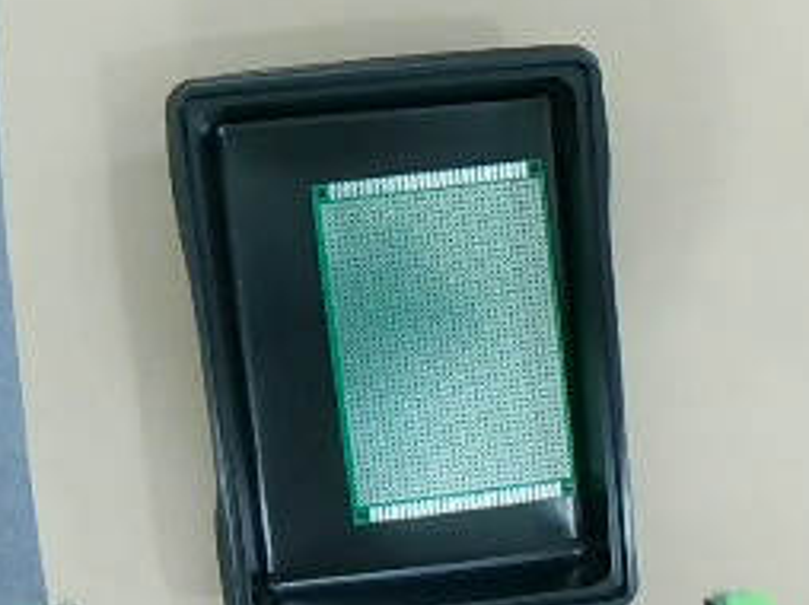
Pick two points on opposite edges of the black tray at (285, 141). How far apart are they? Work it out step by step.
Actual span ~ 13.4 cm
Opposite edges: (204, 368), (616, 324)
Apparent span = sqrt((616 - 204)**2 + (368 - 324)**2) = 414 px
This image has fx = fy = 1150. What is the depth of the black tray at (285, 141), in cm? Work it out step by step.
Distance = focal length * actual span / apparent span = 1150 * 13.4 / 414 = 37.2 cm
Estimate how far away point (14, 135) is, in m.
0.38
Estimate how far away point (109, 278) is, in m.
0.39
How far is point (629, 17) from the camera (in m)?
0.39
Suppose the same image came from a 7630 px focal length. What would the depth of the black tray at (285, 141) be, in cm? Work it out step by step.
Distance = focal length * actual span / apparent span = 7630 * 13.4 / 414 = 247.0 cm
